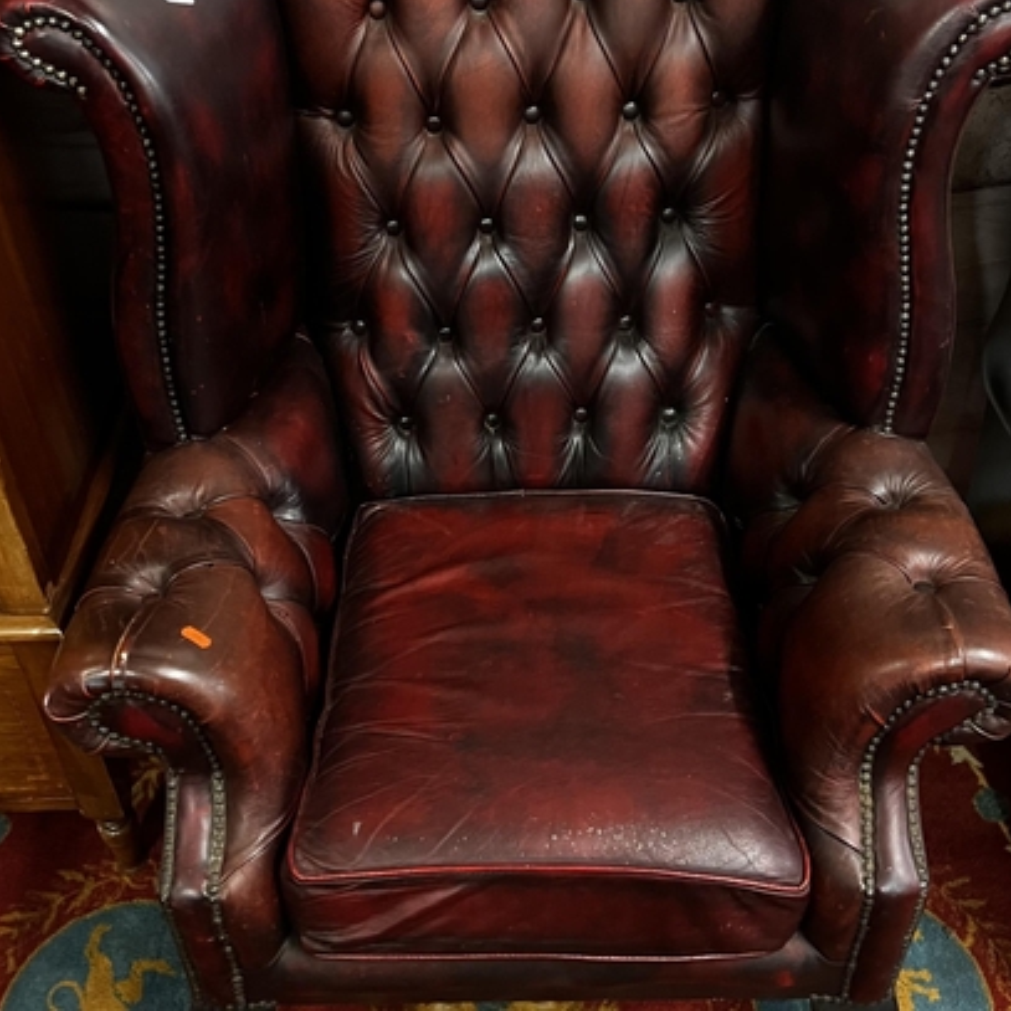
**Question:** From this photo, how wide is the leather seat cushion at x=540, y=741? In cm, please. Just the number.
**Answer:** 48

**Question:** What's the z-distance of the rolled leather armrest at x=865, y=644 from the camera? In cm, please. Just the number.
**Answer:** 160

**Question:** camera to the leather seat cushion at x=540, y=741 distance pls
In cm, please. Just the number.
**Answer:** 170

